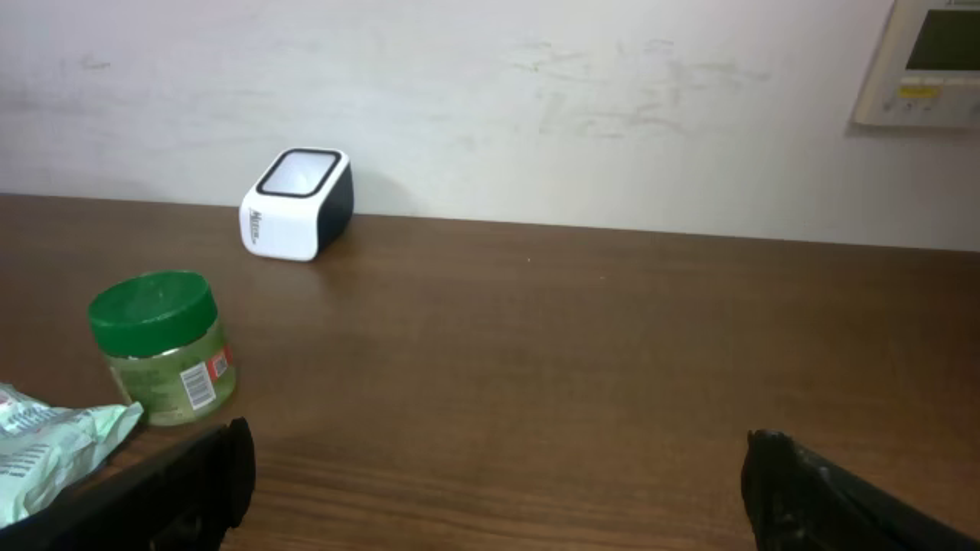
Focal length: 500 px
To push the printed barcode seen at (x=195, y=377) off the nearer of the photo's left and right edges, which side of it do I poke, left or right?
Right
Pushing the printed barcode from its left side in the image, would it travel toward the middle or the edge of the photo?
The middle
